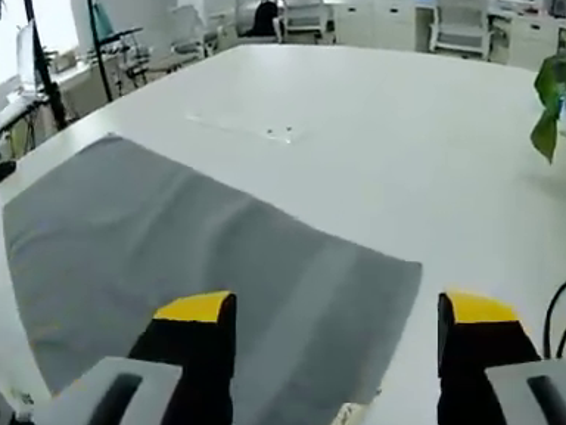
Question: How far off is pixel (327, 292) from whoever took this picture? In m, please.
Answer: 0.269

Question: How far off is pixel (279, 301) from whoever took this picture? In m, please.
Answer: 0.271

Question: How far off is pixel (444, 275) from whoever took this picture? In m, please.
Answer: 0.254

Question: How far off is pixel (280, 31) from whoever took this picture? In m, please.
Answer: 2.479

